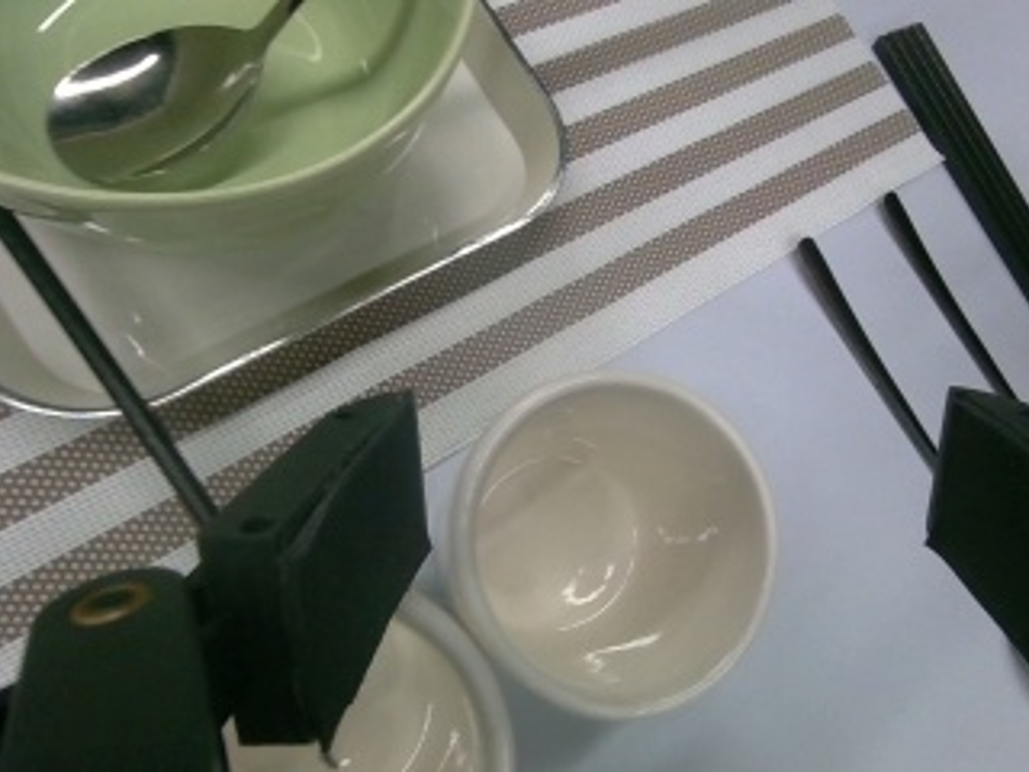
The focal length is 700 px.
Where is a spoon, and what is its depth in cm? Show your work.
Location: (149, 101)
Edges: (55, 151), (268, 45)
Span in pixels = sqrt((268 - 55)^2 + (151 - 45)^2) = 238 px
Actual span: about 5.3 cm
Distance = focal length * actual span / span in pixels = 700 * 5.3 / 238 = 15.6 cm
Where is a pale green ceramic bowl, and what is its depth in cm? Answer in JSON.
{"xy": [361, 59], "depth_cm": 18.5}
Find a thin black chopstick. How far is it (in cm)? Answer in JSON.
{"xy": [831, 294], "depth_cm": 23.7}
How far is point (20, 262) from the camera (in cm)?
14.5
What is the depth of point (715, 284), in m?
0.225
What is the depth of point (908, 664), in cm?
21.5
